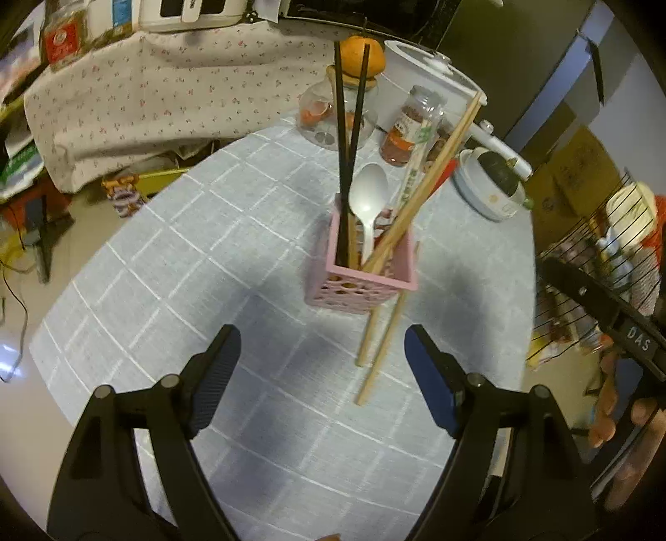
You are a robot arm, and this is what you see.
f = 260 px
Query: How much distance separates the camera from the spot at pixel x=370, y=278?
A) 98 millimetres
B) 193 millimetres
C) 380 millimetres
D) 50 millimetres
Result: B)
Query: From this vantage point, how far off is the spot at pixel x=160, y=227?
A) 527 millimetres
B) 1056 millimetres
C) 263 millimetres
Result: C)
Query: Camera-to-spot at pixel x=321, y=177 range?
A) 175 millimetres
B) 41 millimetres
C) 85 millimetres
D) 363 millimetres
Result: D)
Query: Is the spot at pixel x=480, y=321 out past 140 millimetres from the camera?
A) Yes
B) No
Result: A)
